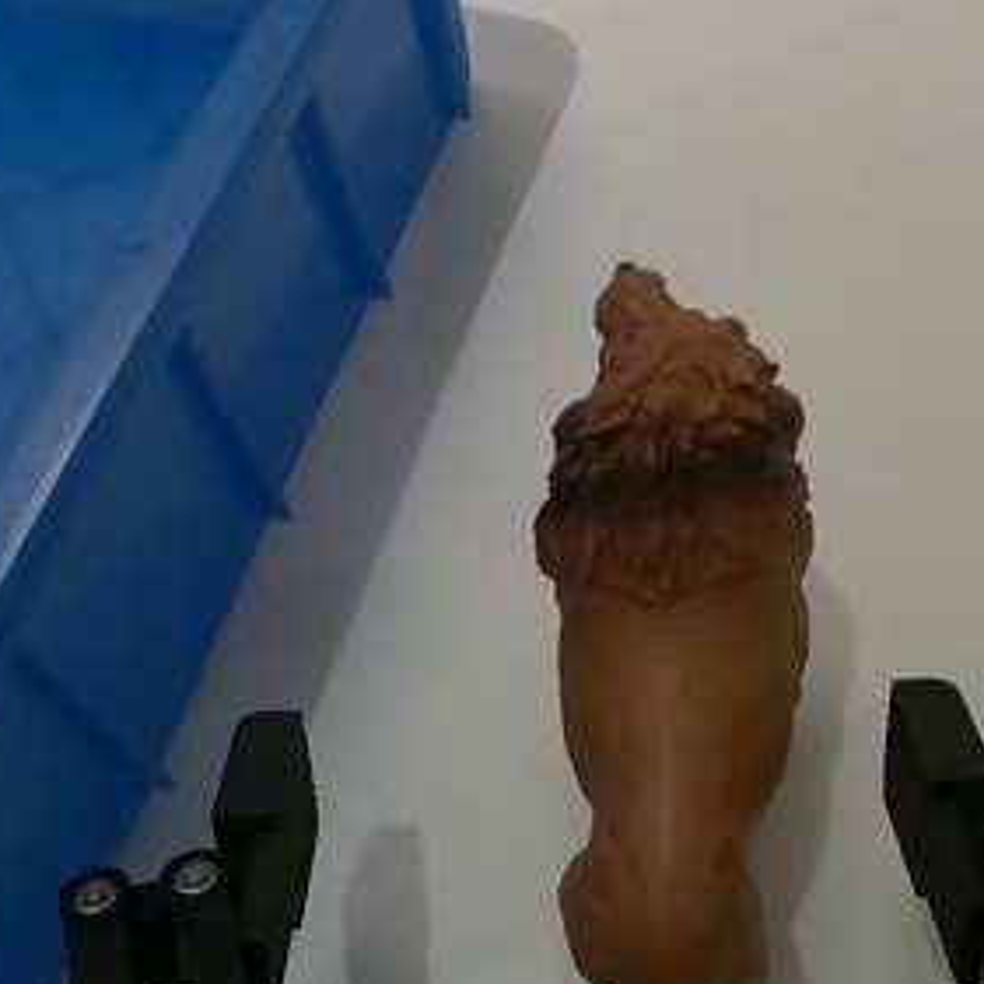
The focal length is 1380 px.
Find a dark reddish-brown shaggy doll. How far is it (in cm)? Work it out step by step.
Position in the image: (670, 604)
Edges: (560, 644), (811, 633)
Size in the image = sqrt((811 - 560)^2 + (644 - 633)^2) = 251 px
Physical size: about 3.1 cm
Distance from the camera = focal length * physical size / size in the image = 1380 * 3.1 / 251 = 17.0 cm
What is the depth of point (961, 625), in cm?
21.3
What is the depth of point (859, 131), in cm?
27.1
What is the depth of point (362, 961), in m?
0.193
